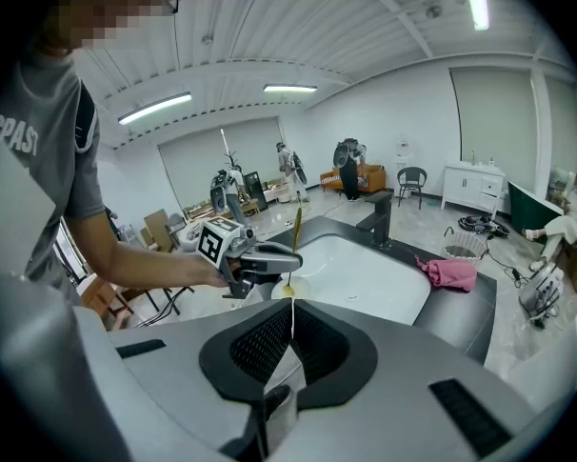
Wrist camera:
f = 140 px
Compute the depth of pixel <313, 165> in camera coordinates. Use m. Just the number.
4.57
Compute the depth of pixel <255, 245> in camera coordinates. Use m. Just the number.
0.28
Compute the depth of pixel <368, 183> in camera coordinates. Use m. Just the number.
2.87
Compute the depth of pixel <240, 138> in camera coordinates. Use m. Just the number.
3.46
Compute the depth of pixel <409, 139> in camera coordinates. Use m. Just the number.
1.97
